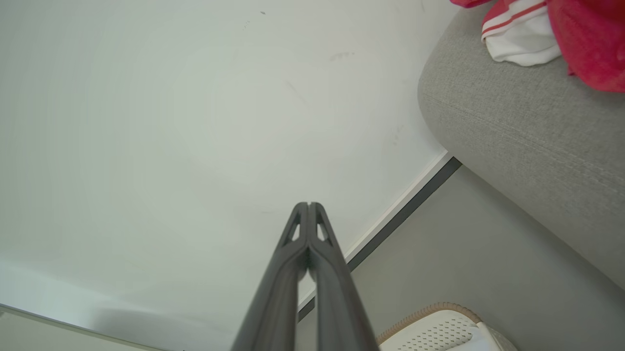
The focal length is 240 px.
> Give the depth of the spot at pixel [195, 268] relative to the camera. Reply in plain English.
The depth is 77.8cm.
> Which is further into the scene, the spot at pixel [504, 40] or the spot at pixel [194, 306]? Reply in plain English.
The spot at pixel [194, 306] is the farther one.
> The spot at pixel [156, 46] — depth? Reply in plain English.
I'd estimate 44.9cm.
> Compared with the spot at pixel [247, 252], is the spot at pixel [439, 103] farther from the camera?
Nope.
